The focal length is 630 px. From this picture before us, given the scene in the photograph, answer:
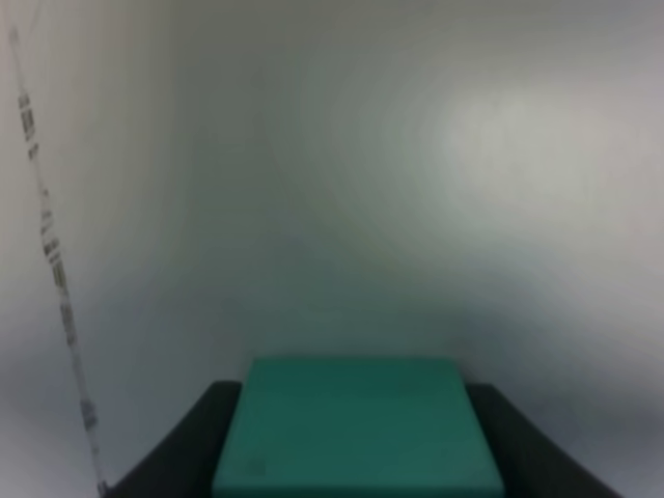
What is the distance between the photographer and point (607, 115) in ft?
0.336

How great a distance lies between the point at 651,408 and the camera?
118 millimetres

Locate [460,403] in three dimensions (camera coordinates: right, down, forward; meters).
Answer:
(0.022, 0.026, 0.106)

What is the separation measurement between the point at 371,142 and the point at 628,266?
0.048 m

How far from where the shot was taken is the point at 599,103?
4.01 inches

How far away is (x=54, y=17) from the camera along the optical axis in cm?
10.2

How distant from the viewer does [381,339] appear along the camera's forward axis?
0.385ft

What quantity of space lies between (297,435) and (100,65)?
0.067 m

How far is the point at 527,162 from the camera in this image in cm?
10.4

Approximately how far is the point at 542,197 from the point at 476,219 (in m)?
0.011

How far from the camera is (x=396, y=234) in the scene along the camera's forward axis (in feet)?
0.360

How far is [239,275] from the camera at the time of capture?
0.114 meters

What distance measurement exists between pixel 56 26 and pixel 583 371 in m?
0.109

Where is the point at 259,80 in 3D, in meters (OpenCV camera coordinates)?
(-0.011, -0.027, 0.103)

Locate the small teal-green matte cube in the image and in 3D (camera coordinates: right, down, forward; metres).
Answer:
(358,425), at (0.004, 0.029, 0.100)
